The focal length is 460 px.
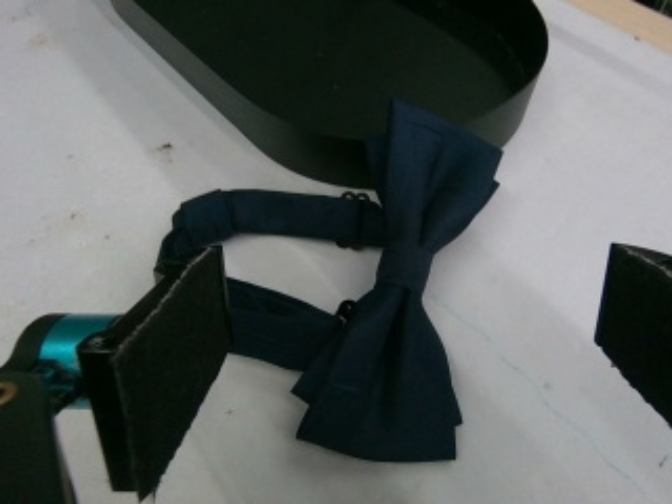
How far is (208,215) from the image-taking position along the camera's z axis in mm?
177

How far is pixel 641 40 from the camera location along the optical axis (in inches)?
9.72

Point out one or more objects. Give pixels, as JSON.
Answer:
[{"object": "navy bow tie", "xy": [397, 305]}]

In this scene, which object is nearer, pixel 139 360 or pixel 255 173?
pixel 139 360

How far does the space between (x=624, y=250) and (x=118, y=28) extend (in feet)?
0.97

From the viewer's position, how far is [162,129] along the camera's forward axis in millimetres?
225

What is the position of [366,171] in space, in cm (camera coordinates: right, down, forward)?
(1.3, -3.3, 18.7)

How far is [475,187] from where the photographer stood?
161 mm

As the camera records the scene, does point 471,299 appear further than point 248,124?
No

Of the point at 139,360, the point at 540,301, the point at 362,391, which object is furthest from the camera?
the point at 540,301

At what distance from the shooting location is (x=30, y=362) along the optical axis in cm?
7.0

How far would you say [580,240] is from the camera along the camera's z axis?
177mm

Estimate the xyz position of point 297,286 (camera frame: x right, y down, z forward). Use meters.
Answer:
(-0.014, 0.013, 0.173)

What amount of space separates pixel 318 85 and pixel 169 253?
4.68 inches

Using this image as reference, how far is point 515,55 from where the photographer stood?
23.2 centimetres

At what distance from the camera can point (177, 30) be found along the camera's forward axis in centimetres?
27.1

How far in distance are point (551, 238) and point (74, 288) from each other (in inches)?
7.32

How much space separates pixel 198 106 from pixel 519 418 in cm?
20.1
